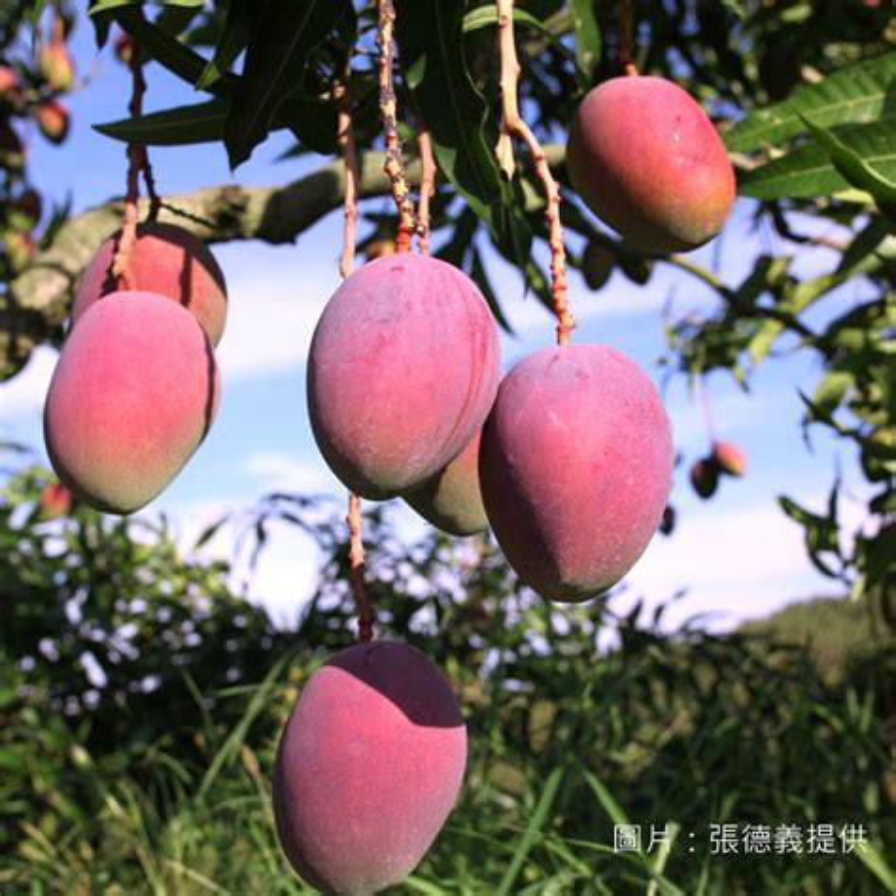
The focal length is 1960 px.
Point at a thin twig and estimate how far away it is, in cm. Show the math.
Pixel: (344, 271)
Opposite edges: (344, 82), (360, 637)
Apparent size = √((360 − 344)² + (637 − 82)²) = 555 px
Real size ≈ 26.4 cm
Distance from the camera = focal length × real size / apparent size = 1960 × 26.4 / 555 = 93.2 cm
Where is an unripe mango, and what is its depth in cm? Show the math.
Pixel: (575, 469)
Opposite edges: (566, 600), (583, 346)
Apparent size = √((583 − 566)² + (600 − 346)²) = 255 px
Real size ≈ 11.4 cm
Distance from the camera = focal length × real size / apparent size = 1960 × 11.4 / 255 = 87.6 cm
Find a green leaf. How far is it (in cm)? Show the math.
Pixel: (172, 125)
Opposite edges: (95, 129), (225, 118)
Apparent size = √((225 − 95)² + (129 − 118)²) = 130 px
Real size ≈ 7.8 cm
Distance from the camera = focal length × real size / apparent size = 1960 × 7.8 / 130 = 117.6 cm
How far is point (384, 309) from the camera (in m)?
0.852
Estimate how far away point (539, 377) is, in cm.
88.6
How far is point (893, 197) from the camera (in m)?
1.107
